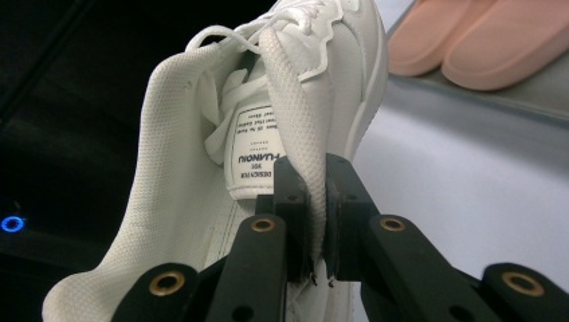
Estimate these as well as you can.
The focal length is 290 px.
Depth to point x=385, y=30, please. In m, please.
0.471 metres or so.
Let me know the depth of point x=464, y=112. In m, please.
0.315 metres, roughly.
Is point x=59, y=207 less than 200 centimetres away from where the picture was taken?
yes
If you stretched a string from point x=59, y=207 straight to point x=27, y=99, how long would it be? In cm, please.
Roughly 44.9 centimetres in a straight line.
